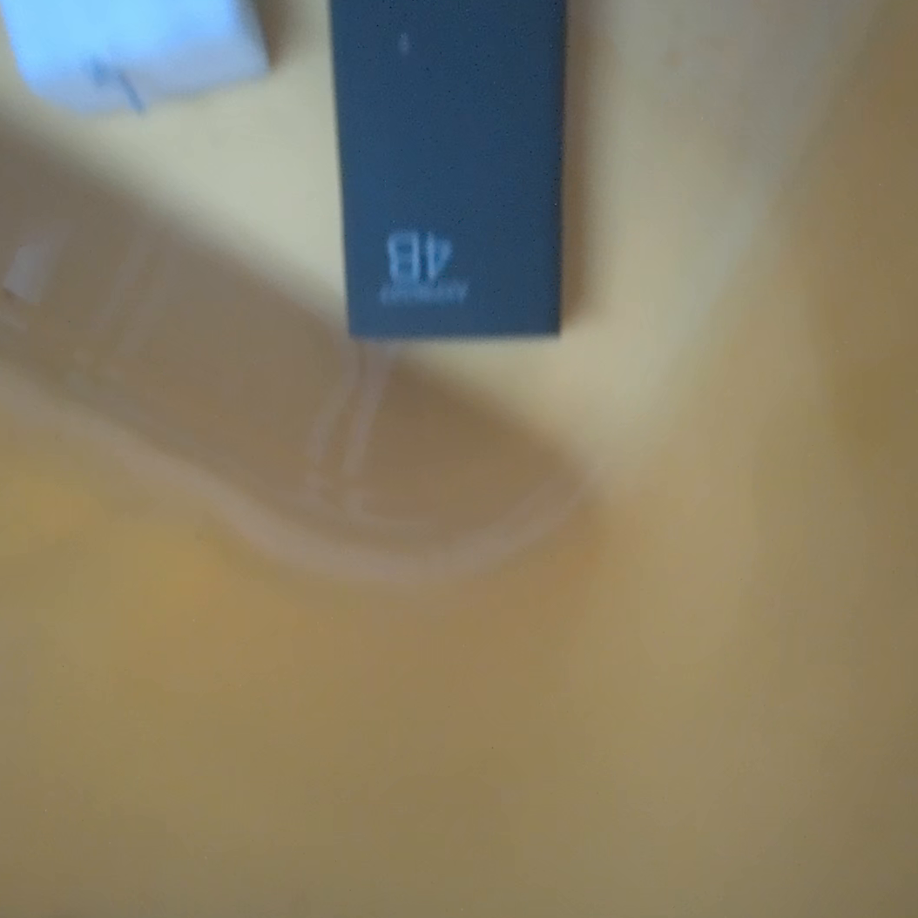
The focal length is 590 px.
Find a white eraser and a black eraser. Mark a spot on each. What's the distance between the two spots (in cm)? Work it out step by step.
White eraser: pixel (103, 51), depth ≈ 6.1 cm
Black eraser: pixel (445, 66), depth ≈ 6.1 cm
Offset across the image ≈ 3.6 cm
Depth offset = 6.1 − 6.1 = 0.0 cm
Straight-line distance = √(offset across the image² + depth offset²) = √(3.6² + 0.0²) = 3.6 cm
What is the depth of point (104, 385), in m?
0.08
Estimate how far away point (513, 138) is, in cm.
6.2
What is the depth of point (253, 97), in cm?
7.0
